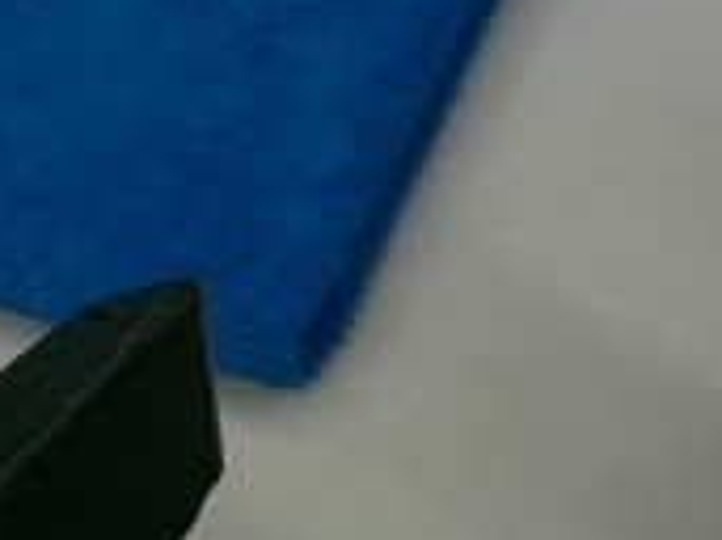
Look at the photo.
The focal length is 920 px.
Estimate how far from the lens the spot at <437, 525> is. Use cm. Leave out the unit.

14.5

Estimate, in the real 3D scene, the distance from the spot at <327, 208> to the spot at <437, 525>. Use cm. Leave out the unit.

6.1

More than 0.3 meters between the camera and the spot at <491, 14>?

no

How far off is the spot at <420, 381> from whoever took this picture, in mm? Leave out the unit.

159

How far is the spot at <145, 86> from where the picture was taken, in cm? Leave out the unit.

20.7

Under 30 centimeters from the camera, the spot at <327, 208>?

yes

